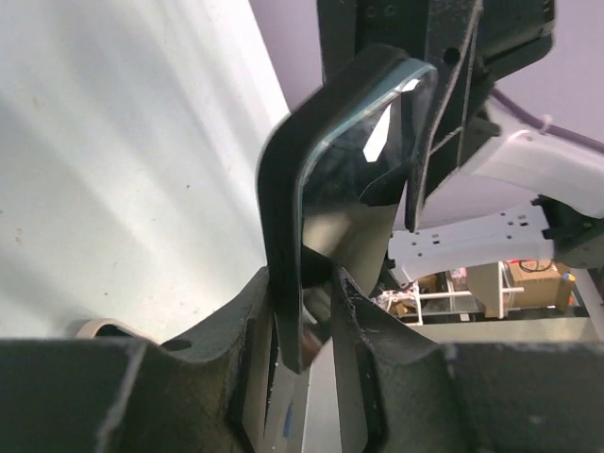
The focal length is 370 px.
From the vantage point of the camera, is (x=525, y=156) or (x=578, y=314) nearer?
(x=525, y=156)

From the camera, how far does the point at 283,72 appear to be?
0.66 meters

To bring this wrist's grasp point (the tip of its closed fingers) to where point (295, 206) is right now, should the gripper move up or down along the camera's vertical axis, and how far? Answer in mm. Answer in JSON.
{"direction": "up", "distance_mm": 24}

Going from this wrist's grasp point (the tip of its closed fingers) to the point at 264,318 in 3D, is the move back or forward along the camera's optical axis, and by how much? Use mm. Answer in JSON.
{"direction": "back", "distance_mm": 43}

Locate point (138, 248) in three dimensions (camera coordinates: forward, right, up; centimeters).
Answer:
(26.2, -11.9, -1.4)

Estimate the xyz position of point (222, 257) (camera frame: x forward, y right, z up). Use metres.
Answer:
(0.371, -0.084, -0.028)

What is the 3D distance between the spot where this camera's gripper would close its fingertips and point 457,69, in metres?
0.12

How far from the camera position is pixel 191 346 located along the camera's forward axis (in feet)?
0.23

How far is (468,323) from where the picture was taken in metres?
4.27

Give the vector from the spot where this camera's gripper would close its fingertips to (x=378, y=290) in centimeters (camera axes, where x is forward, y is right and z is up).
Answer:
(37.9, 10.7, -6.9)

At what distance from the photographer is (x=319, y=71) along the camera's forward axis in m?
0.66

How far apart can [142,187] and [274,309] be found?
0.19 metres

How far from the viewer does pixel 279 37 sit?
24.33 inches

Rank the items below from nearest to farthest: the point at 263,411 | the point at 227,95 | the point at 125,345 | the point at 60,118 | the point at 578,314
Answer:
the point at 125,345 < the point at 263,411 < the point at 60,118 < the point at 227,95 < the point at 578,314

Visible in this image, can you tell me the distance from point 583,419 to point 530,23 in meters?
0.28

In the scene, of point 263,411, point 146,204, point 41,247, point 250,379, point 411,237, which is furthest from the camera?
point 411,237

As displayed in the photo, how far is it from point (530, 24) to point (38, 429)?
0.30m

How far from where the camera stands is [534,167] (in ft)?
1.13

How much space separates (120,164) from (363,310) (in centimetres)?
22.6

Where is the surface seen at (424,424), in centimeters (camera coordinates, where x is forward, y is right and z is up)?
(4.0, 1.3, -2.1)

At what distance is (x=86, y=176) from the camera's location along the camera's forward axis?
22.7 centimetres

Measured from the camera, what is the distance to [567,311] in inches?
155.07

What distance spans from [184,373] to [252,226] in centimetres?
40.5

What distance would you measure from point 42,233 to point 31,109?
2.70 inches

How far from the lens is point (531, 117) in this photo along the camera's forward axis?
0.34 metres

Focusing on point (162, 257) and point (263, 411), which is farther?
point (162, 257)

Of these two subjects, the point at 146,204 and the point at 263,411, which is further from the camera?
the point at 146,204
